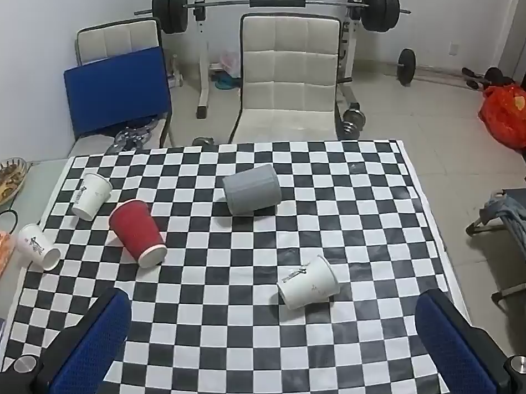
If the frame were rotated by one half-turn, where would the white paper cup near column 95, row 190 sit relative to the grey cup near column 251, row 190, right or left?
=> Right.
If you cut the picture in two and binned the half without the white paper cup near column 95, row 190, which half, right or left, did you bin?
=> Right.
